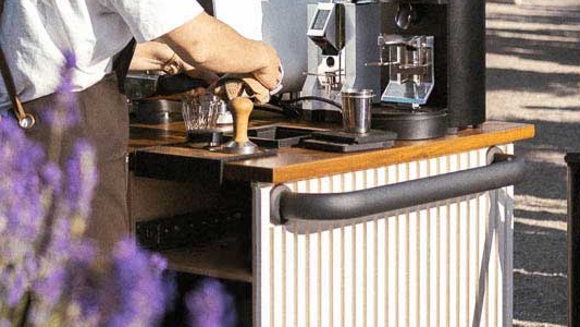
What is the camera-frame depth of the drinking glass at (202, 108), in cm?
304.7
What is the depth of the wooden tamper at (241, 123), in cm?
291.4
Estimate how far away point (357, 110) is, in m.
3.07
